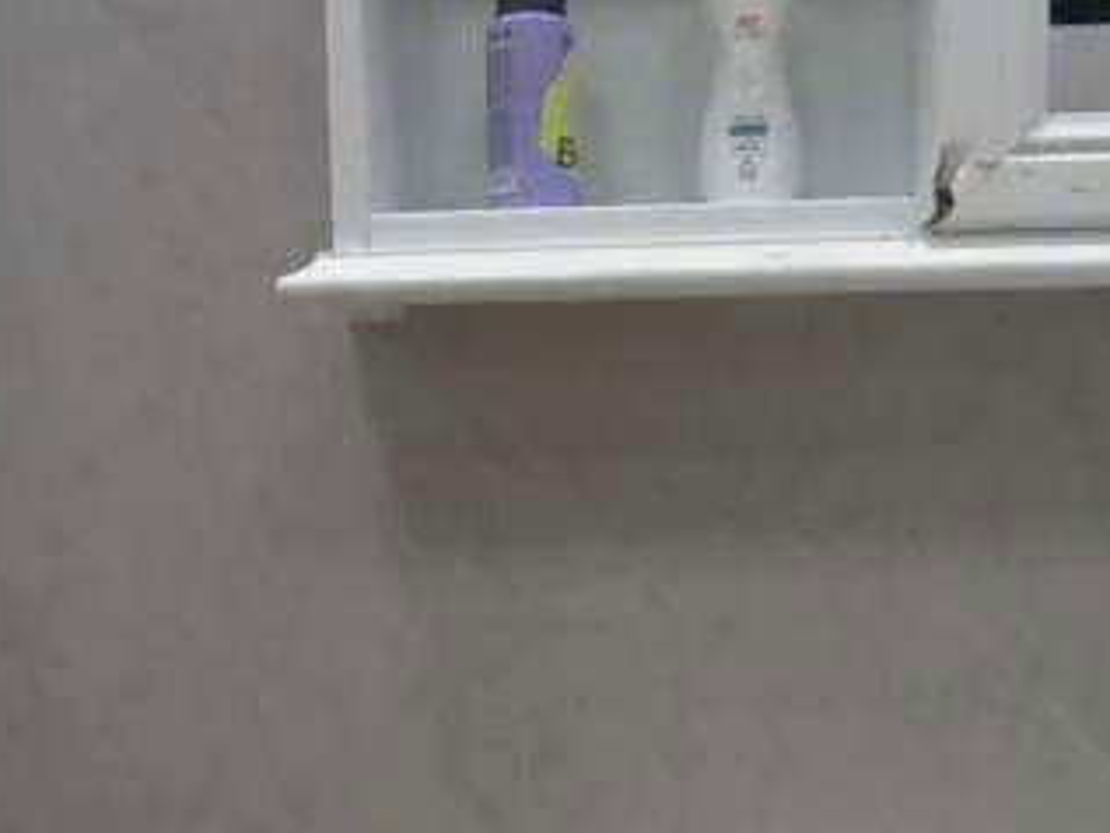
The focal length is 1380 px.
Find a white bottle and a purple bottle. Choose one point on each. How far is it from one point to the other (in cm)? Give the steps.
White bottle: pixel (751, 138), depth ~ 65.7 cm
Purple bottle: pixel (533, 40), depth ~ 65.2 cm
Offset across the image ~ 11.3 cm
Depth offset = 65.7 - 65.2 = 0.5 cm
Straight-line distance = sqrt(offset across the image**2 + depth offset**2) = sqrt(11.3**2 + 0.5**2) = 11.3 cm
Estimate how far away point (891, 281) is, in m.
0.600
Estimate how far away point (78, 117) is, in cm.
76.7
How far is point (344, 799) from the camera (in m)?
0.794
